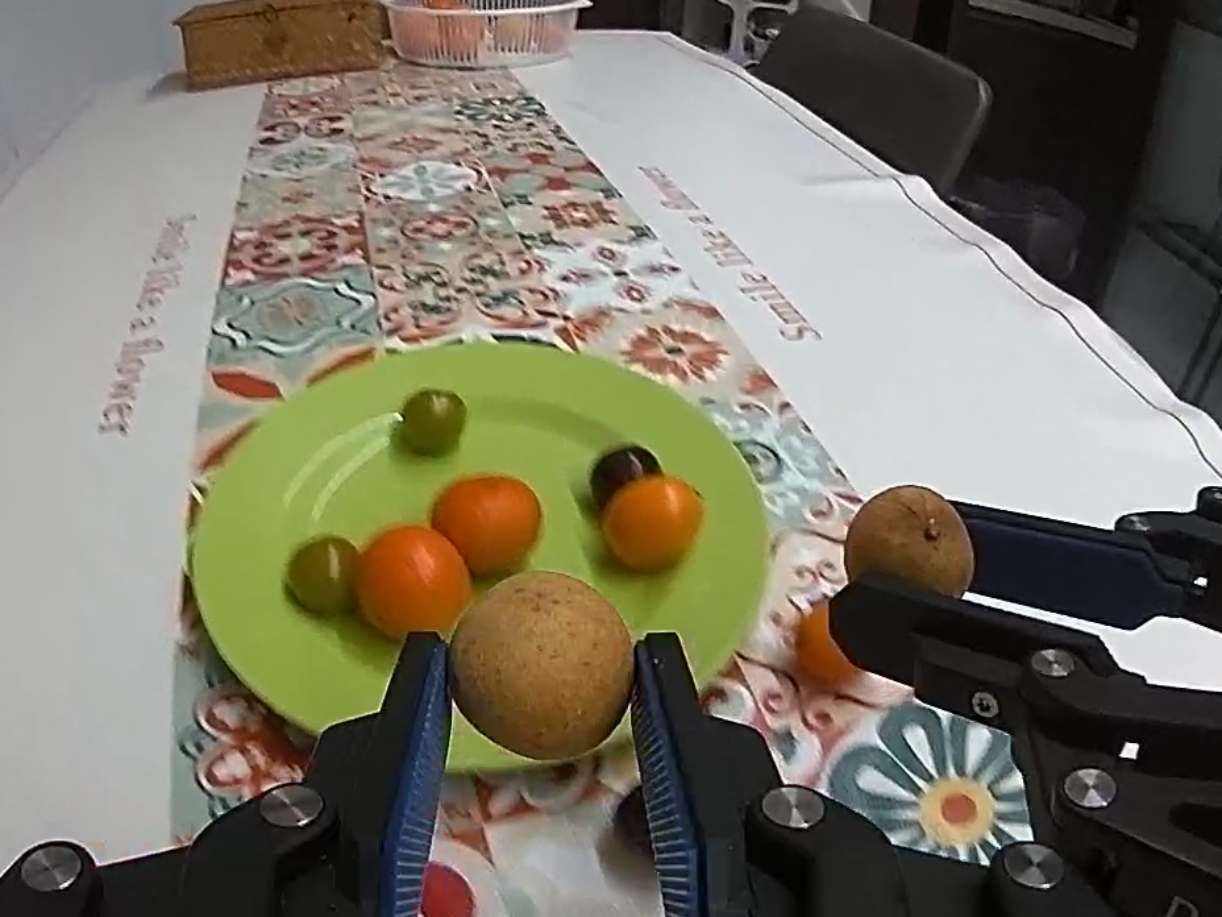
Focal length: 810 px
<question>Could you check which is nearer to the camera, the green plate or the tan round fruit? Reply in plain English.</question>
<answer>The tan round fruit.</answer>
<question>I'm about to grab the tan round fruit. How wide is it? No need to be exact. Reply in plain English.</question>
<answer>Somewhere near 3 cm.</answer>
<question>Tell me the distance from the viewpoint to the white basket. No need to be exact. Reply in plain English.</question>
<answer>It's about 89 cm away.</answer>
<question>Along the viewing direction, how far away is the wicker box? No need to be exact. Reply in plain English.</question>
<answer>The wicker box sits about 87 cm away.</answer>
